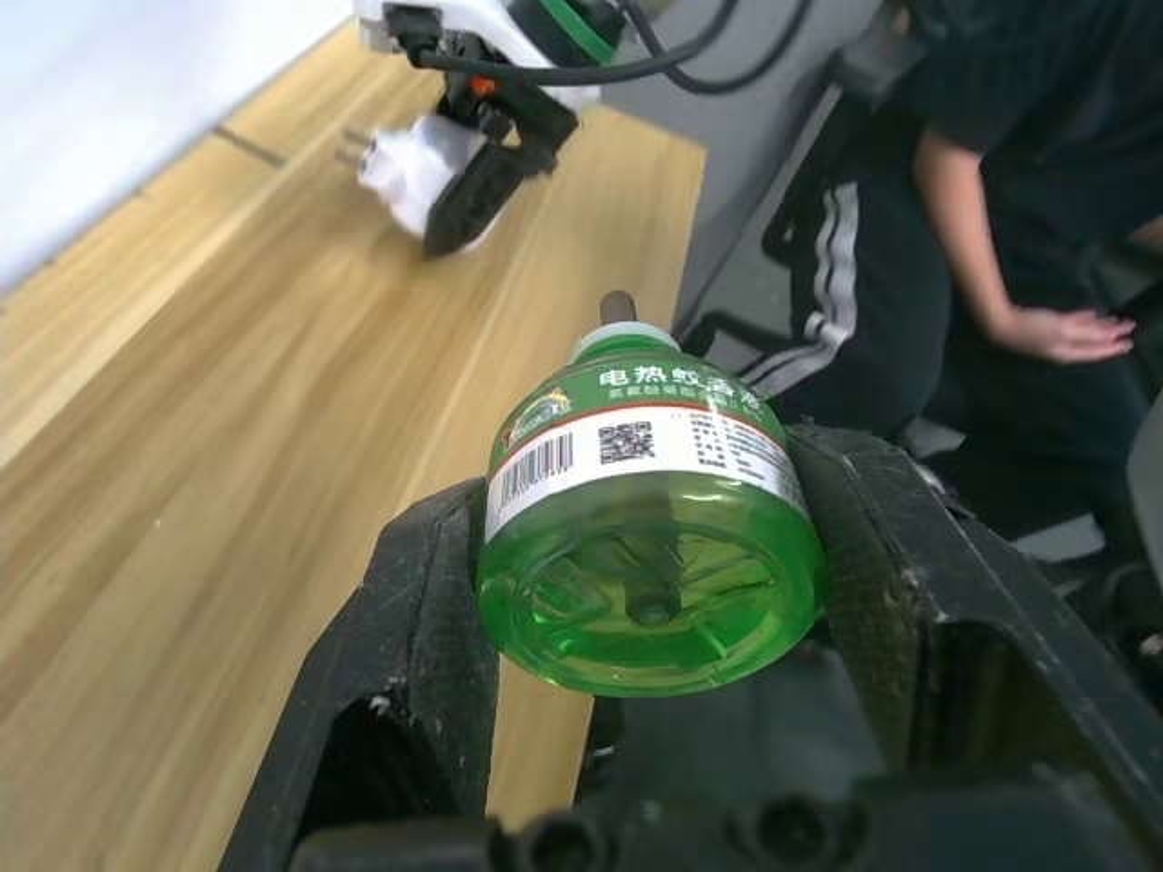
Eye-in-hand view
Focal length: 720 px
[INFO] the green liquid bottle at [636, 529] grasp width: 4.0 cm
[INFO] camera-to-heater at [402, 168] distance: 31.9 cm
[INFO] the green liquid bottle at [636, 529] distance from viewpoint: 7.9 cm
